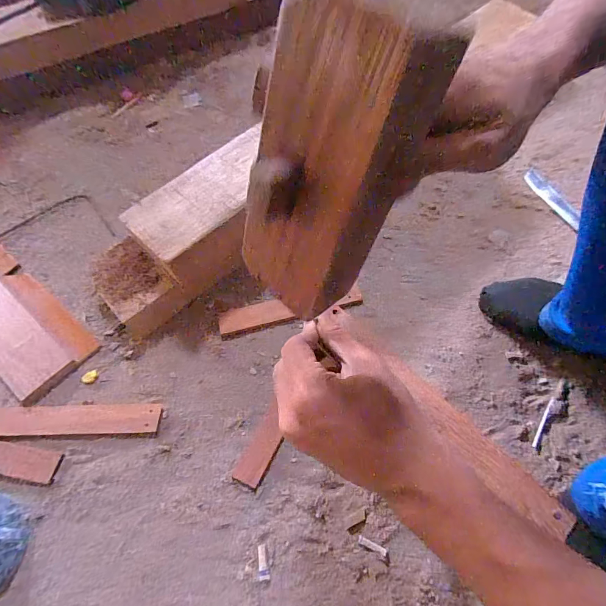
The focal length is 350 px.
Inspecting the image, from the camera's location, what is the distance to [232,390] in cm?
49.9

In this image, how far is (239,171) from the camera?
0.515 m

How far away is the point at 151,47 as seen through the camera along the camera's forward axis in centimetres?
85.4

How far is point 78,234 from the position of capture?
0.677 metres

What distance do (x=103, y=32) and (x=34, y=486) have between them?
0.869 meters

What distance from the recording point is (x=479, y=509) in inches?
7.49

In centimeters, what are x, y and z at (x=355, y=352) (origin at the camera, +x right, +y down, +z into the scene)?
(3.7, 3.4, 23.8)

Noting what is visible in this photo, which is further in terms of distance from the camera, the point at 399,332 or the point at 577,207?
the point at 577,207

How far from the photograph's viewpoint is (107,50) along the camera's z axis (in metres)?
0.828

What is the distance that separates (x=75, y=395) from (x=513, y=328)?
631mm

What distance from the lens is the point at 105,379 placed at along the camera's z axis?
526mm

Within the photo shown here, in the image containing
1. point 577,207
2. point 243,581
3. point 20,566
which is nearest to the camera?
point 243,581

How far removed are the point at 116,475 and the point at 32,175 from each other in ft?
2.057

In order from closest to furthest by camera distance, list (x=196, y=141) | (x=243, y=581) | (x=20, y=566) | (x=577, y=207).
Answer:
(x=243, y=581)
(x=20, y=566)
(x=577, y=207)
(x=196, y=141)

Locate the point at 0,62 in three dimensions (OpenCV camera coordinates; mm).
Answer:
(-601, -478, 783)

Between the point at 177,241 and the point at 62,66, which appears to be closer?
the point at 177,241

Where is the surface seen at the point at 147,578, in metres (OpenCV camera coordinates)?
(-0.176, 0.319, 0.409)

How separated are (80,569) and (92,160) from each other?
70.7 centimetres

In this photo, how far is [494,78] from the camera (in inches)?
7.80

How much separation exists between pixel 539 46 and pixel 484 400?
39.1cm

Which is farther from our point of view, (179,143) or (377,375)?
(179,143)

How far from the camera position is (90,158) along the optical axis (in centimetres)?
76.7

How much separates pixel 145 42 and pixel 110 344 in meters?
0.700
